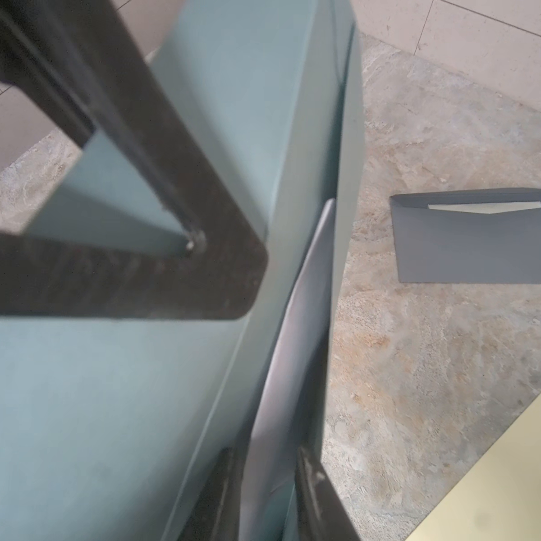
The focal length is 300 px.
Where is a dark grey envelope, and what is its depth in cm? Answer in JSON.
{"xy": [538, 245], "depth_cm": 34.8}
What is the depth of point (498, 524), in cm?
26.2
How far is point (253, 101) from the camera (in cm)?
6.5
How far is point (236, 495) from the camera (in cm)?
6.9
